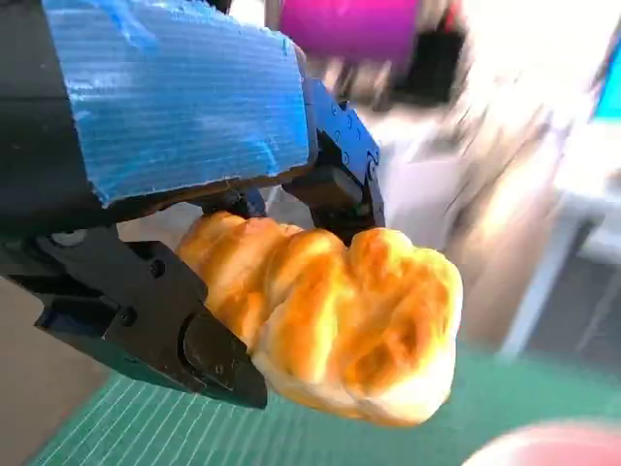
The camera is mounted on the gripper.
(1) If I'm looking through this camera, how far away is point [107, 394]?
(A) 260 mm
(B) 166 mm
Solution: A
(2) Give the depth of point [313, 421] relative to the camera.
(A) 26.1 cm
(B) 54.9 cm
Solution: A
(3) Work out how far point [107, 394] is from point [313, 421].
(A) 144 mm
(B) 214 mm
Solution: A
